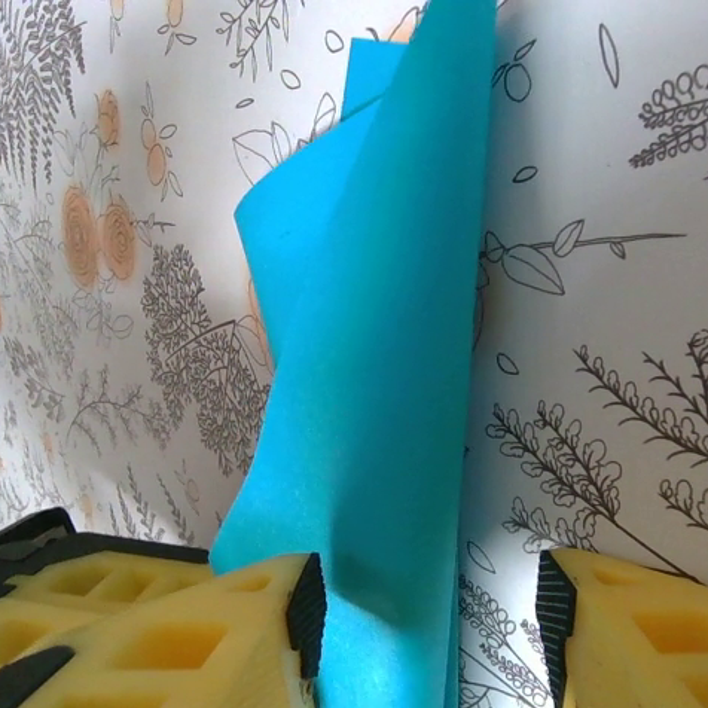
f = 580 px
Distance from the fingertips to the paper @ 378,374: 4 cm.
